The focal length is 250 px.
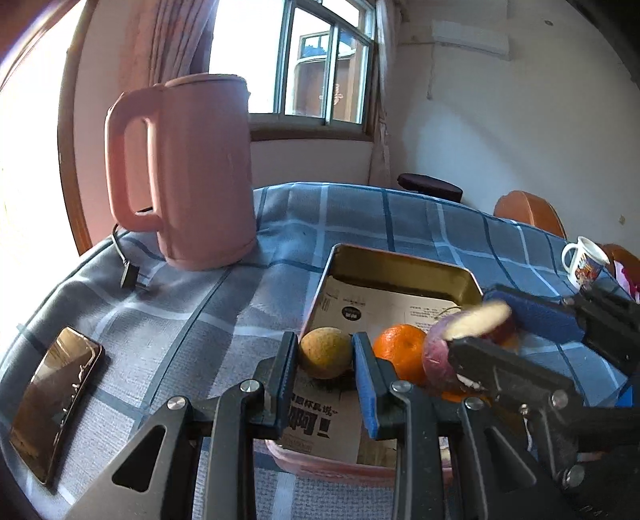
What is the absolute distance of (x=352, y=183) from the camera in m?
2.157

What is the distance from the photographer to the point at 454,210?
396mm

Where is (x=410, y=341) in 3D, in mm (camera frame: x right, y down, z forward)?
(60, 45, 156)

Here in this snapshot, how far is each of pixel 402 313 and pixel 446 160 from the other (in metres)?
2.558

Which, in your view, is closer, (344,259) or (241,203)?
(344,259)

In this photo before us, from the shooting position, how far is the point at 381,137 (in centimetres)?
211.3

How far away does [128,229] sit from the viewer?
20.7 centimetres

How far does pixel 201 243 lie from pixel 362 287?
7.48 inches

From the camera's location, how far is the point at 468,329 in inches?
3.38

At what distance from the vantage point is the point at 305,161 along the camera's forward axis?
150.7 centimetres

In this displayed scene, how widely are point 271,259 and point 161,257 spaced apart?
157 millimetres

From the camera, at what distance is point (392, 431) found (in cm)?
6.4

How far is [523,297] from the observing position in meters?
0.086

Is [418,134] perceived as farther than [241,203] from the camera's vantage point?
Yes

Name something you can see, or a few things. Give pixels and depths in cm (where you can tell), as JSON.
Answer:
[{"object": "mug", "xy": [584, 262]}, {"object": "pink kettle", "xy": [192, 172], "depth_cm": 22.0}, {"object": "small round brownish-yellow fruit", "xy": [325, 352], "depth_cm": 10.6}, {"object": "tray", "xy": [404, 262], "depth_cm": 24.3}, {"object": "blue checked cloth", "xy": [352, 216], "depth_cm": 37.3}, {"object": "phone", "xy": [52, 404]}]

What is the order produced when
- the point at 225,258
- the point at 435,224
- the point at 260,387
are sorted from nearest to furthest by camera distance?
the point at 260,387 → the point at 225,258 → the point at 435,224

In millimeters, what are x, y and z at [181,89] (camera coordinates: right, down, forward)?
(-141, -186, 162)

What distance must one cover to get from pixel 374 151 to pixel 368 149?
8.9 cm
